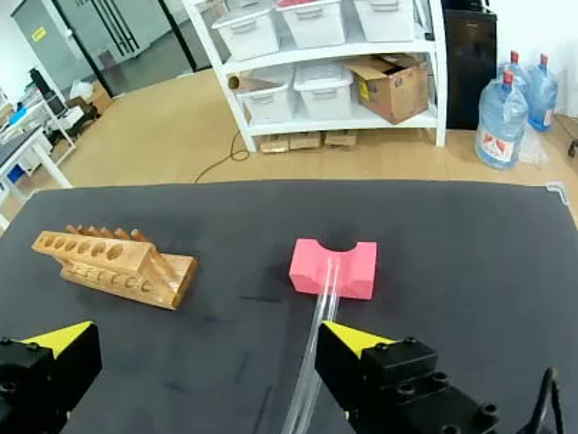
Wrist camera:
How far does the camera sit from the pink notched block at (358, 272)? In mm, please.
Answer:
266 millimeters
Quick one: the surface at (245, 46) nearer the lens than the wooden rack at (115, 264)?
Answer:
no
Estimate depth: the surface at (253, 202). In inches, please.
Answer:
16.2 inches
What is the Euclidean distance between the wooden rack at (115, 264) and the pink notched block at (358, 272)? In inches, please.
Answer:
9.3 inches
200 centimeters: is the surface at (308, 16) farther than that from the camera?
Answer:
no
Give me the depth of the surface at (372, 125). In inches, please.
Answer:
59.6 inches
